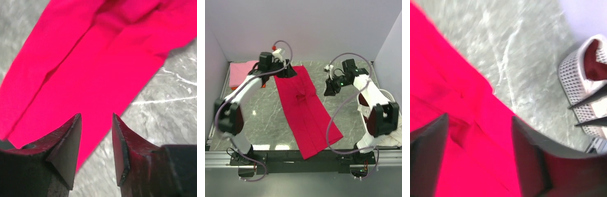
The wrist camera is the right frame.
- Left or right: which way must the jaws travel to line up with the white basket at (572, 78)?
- Right
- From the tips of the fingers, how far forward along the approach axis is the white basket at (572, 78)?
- Approximately 11.1 in
